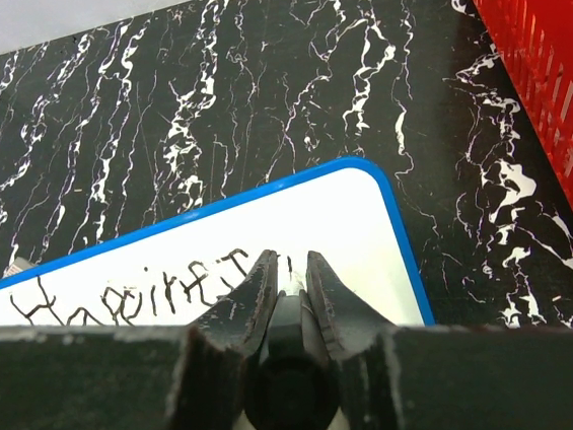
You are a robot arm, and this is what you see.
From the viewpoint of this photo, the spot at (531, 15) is 10 in away.
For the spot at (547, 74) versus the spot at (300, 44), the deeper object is the spot at (300, 44).
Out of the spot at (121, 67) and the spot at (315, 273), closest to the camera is the spot at (315, 273).
